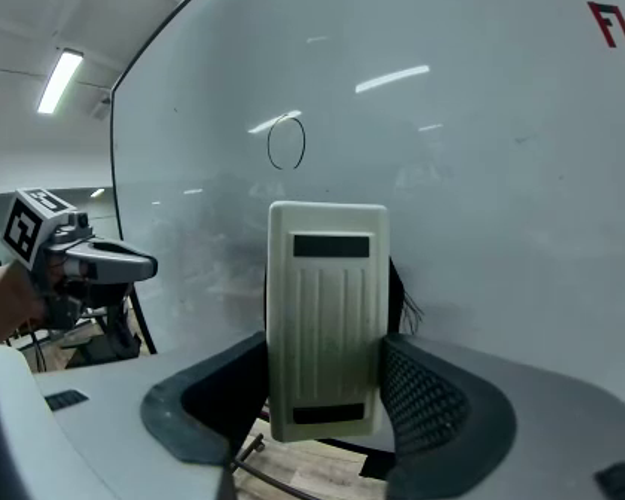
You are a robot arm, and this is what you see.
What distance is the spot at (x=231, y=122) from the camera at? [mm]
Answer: ~286 mm
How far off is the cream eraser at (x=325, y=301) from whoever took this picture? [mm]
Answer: ~95 mm
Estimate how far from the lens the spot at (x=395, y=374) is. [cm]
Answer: ~8.4 cm
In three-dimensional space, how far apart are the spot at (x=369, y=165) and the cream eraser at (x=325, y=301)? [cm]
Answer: ~17.1 cm
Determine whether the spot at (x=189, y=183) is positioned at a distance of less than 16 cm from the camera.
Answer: no
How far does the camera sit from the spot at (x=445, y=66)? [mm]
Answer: ~155 mm
